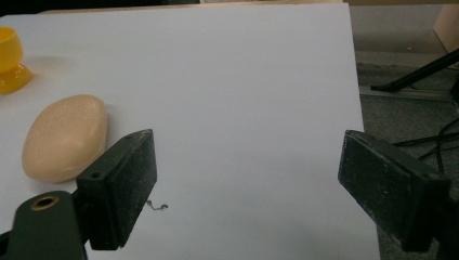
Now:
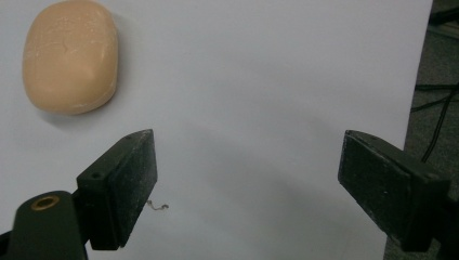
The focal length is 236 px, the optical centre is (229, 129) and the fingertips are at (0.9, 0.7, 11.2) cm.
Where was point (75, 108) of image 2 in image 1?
[64, 172]
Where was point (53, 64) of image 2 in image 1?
[50, 138]
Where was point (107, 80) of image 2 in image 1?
[96, 145]
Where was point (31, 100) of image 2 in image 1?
[26, 171]
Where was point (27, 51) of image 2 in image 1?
[30, 133]
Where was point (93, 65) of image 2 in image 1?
[84, 134]
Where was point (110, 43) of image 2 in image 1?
[100, 119]
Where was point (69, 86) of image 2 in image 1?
[61, 152]
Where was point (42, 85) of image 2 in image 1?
[38, 155]
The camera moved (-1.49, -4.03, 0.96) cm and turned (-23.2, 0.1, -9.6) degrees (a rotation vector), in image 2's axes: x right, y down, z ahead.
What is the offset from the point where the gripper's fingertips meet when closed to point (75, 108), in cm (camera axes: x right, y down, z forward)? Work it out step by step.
In image 1: (64, 172)
Lens distortion: small
Without the rotation = (64, 172) rotated by (23.2, -0.1, 9.6) degrees = (61, 46)
Shift in y = 46 - 108 = -62 px
Pixels from centre = 46 - 129 = -83 px
Depth = (focal length * move down - pixels from centre * move ahead) / shift = (236 * (-4.03) - (-83) * 0.96) / (-62) = (-951.08 - (-79.68)) / (-62) = -871.4 / (-62) = 14.1 cm
Right of the camera = (x - centre x) * depth / focal length = (75 - 229) * 14.1 / 236 = -9.2 cm
Down from the camera = (y - centre y) * depth / focal length = (108 - 129) * 14.1 / 236 = -1.3 cm
From the fingertips = (right, down, depth) - fingertips = (-9.2, -1.3, 14.1) - (0.9, 0.7, 11.2) = (-10.1, -2.0, 2.9) cm
Between the fingers? no
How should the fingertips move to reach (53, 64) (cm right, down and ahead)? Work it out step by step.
In image 1: (50, 138)
Lens distortion: small
Without the rotation = (50, 138) rotated by (23.2, -0.1, 9.6) degrees = (41, 4)
Shift in y = 4 - 64 = -60 px
Pixels from centre = 4 - 129 = -125 px
Depth = (focal length * move down - pixels from centre * move ahead) / shift = (236 * (-4.03) - (-125) * 0.96) / (-60) = (-951.08 - (-120)) / (-60) = -831.08 / (-60) = 13.9 cm
Right of the camera = (x - centre x) * depth / focal length = (53 - 229) * 13.9 / 236 = -10.4 cm
Down from the camera = (y - centre y) * depth / focal length = (64 - 129) * 13.9 / 236 = -3.8 cm
From the fingertips = (right, down, depth) - fingertips = (-10.4, -3.8, 13.9) - (0.9, 0.7, 11.2) = (-11.3, -4.5, 2.7) cm
Between the fingers? no
